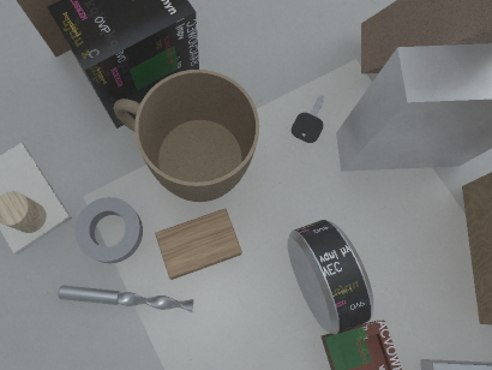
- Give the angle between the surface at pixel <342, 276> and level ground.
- roughly 5°
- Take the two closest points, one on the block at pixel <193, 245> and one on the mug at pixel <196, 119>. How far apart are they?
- roughly 11 mm
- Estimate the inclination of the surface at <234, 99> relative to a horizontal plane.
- roughly 89°
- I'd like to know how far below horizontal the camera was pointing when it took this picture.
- roughly 75°
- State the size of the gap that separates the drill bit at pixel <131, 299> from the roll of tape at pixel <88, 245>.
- roughly 23 mm
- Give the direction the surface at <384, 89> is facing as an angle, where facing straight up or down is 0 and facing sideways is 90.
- roughly 90°
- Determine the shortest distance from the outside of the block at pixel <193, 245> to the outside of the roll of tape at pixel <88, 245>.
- roughly 14 mm
